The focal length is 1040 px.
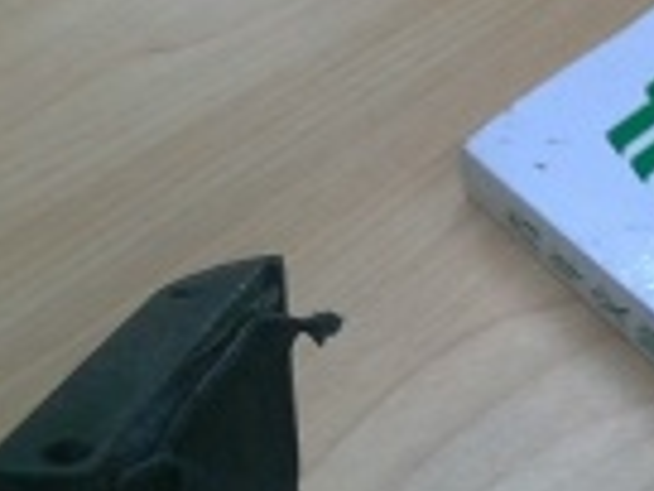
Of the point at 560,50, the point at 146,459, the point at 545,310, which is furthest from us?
the point at 560,50

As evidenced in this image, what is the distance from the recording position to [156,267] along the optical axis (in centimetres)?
20.6

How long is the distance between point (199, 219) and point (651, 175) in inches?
3.45

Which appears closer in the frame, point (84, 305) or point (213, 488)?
point (213, 488)

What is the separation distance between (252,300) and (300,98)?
5.53 inches

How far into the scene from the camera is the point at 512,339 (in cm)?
19.0

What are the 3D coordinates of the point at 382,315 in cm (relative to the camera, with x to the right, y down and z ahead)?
(1.1, 1.3, 19.6)

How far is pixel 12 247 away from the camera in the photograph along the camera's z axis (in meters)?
0.21

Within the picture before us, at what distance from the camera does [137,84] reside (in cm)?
23.4

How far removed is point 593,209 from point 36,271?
10.4 cm

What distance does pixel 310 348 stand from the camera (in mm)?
193

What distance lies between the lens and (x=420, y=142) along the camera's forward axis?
0.718ft

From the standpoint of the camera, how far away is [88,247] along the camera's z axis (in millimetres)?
210

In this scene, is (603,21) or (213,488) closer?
(213,488)

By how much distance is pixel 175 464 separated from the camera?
74mm

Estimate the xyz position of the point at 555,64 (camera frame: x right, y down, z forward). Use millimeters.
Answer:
(51, -41, 229)

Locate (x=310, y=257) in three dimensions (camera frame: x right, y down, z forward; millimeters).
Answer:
(-2, 2, 205)

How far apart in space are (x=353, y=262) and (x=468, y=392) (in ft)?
0.12

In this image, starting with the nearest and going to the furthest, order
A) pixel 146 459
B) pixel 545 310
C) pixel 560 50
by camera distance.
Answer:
pixel 146 459
pixel 545 310
pixel 560 50

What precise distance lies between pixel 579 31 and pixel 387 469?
11.4 centimetres

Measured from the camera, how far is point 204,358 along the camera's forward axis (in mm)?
83

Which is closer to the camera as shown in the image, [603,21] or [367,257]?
[367,257]

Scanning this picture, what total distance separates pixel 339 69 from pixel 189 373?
16.0 centimetres
